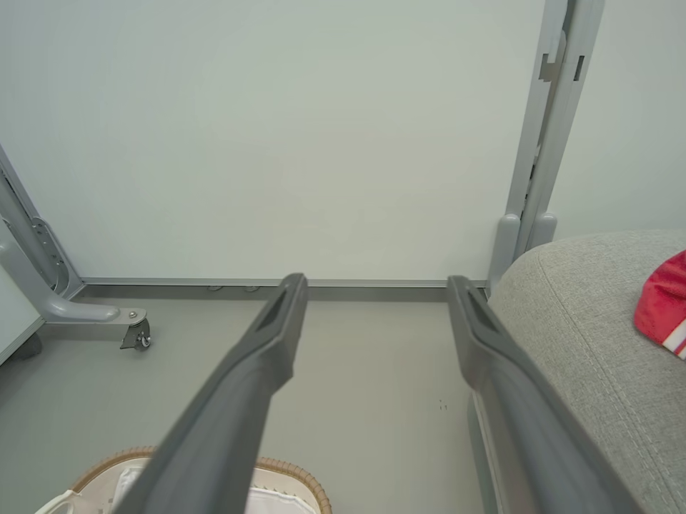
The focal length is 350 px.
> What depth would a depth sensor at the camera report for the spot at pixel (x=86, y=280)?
32.8 inches
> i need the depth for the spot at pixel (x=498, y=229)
25.3 inches
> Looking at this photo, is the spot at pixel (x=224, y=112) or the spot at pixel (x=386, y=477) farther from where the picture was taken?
The spot at pixel (x=224, y=112)
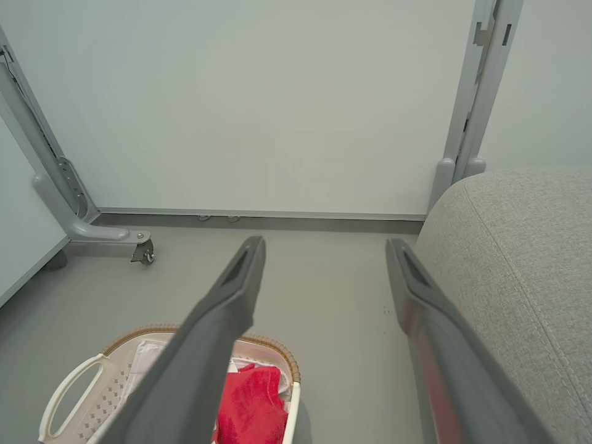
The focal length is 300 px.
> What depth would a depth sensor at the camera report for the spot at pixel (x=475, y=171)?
25.8 inches
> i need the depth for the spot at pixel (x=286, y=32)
22.1 inches
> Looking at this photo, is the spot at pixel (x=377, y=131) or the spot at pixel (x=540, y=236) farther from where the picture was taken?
The spot at pixel (x=377, y=131)
